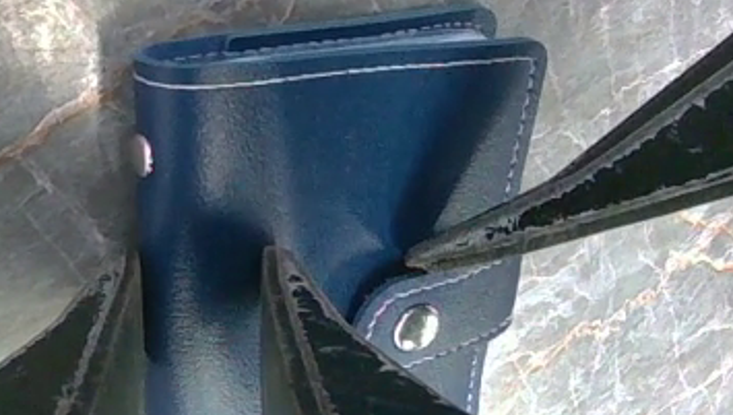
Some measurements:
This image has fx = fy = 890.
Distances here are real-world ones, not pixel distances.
[INFO] direct distance the spot at pixel (484, 275)–the spot at pixel (651, 327): 0.107 metres.
[INFO] depth to the spot at pixel (661, 302): 0.261 metres.
[INFO] Distance (the spot at pixel (149, 288), the spot at pixel (713, 343)): 0.202 metres.
[INFO] the spot at pixel (149, 288) vs the spot at pixel (651, 327) farther: The spot at pixel (651, 327).
[INFO] the spot at pixel (139, 188) camera range: 0.141 metres.
[INFO] closer to camera (the spot at pixel (484, 275) vs the spot at pixel (713, 343)): The spot at pixel (484, 275).
